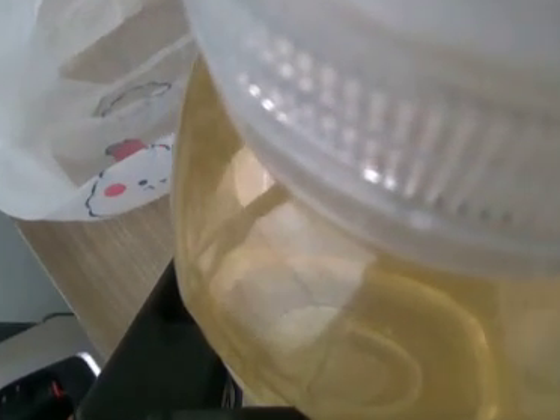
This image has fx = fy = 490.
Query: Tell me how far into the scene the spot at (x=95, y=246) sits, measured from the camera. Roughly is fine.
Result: 39 centimetres
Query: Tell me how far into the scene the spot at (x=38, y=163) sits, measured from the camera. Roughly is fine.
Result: 38 centimetres
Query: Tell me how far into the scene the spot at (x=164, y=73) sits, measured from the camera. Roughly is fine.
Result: 46 centimetres
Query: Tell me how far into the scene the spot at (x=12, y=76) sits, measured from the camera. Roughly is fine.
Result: 34 centimetres
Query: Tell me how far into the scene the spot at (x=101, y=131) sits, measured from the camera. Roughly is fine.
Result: 43 centimetres
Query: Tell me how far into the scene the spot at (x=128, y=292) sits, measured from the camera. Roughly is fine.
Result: 37 centimetres
